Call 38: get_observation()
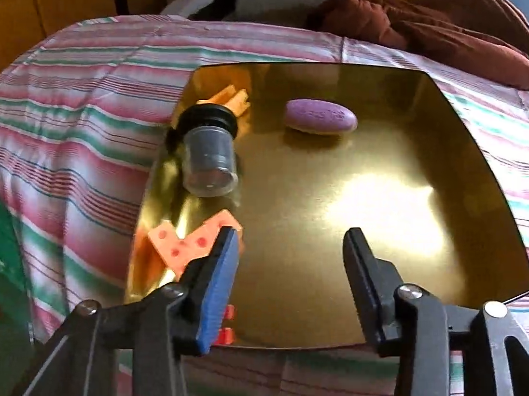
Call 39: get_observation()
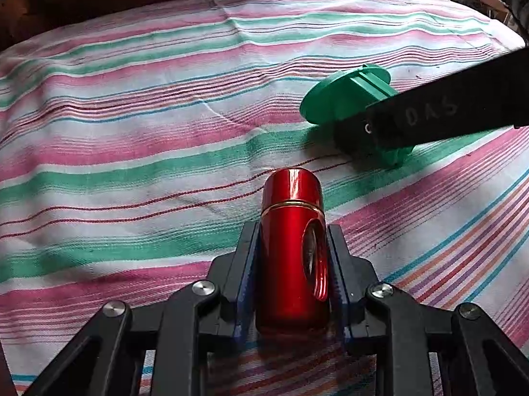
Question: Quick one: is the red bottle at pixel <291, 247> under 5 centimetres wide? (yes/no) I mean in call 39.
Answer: Yes.

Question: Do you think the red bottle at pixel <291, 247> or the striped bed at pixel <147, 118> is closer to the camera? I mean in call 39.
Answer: The red bottle.

